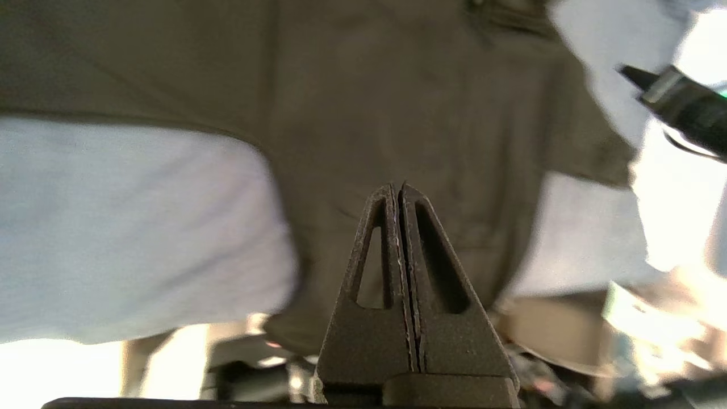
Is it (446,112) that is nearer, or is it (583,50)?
(446,112)

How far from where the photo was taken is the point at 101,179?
0.27 m

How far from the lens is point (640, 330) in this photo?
1.21m

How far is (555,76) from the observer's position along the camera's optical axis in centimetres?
61.8

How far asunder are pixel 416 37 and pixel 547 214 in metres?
0.48

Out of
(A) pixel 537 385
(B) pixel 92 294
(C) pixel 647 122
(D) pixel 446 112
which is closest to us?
(B) pixel 92 294

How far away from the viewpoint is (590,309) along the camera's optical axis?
1229 millimetres

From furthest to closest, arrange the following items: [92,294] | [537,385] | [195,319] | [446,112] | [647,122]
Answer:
[647,122]
[537,385]
[446,112]
[195,319]
[92,294]

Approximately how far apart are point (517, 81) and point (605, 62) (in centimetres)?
45.0

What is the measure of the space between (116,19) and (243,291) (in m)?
0.25

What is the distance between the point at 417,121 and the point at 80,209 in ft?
1.12

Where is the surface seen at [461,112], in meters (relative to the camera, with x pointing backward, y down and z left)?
(-0.503, -0.132, -0.131)

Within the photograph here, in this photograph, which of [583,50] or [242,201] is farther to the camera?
[583,50]

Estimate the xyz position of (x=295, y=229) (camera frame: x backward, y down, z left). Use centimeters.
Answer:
(-36.2, 1.8, 6.6)

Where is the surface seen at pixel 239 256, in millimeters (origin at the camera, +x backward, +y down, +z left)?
(-348, 43, 116)

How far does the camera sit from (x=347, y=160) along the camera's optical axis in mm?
385

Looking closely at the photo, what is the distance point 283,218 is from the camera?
0.36 meters

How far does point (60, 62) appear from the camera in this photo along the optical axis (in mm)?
243

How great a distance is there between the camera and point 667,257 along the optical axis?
45.54 inches

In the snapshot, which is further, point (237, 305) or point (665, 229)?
point (665, 229)

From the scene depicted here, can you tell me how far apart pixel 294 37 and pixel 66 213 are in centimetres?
22.8

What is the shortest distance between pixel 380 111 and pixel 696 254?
4.888 feet

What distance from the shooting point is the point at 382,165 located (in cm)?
41.5
